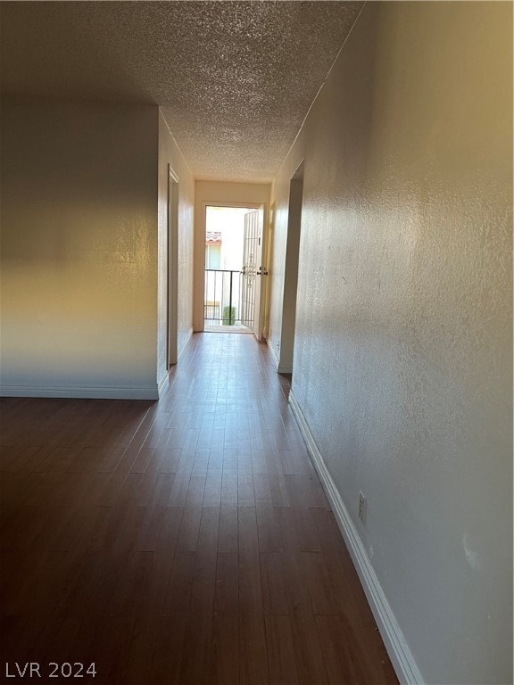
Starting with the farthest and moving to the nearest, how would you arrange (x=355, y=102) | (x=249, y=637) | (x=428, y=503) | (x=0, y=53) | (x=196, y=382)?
(x=196, y=382) → (x=0, y=53) → (x=355, y=102) → (x=249, y=637) → (x=428, y=503)

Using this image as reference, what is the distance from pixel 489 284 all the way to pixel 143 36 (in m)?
2.34

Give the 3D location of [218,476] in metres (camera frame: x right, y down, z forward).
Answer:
(-0.22, 0.77, 2.53)

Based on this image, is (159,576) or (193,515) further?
(193,515)

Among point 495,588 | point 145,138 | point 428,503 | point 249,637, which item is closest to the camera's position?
point 495,588

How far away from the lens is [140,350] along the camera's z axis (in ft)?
12.6

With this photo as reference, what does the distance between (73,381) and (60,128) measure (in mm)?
2083

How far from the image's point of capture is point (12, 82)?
10.3 feet

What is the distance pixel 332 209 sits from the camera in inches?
101

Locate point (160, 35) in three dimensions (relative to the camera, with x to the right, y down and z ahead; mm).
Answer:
(-512, -1626, 2318)

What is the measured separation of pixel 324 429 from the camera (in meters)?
2.56

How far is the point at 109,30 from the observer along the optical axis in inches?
91.0

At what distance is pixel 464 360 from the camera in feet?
3.37

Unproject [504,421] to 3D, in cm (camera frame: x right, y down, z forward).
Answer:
(49, 16, 87)

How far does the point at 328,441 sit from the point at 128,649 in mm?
1369

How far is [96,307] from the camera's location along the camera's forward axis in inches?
148

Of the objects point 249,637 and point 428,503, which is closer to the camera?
point 428,503

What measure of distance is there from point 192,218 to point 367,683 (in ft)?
21.0

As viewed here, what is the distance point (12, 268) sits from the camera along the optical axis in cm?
366

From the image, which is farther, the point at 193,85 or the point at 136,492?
the point at 193,85

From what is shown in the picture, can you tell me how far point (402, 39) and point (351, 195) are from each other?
2.29 ft

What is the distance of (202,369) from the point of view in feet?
16.3

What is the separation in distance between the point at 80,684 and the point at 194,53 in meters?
2.95
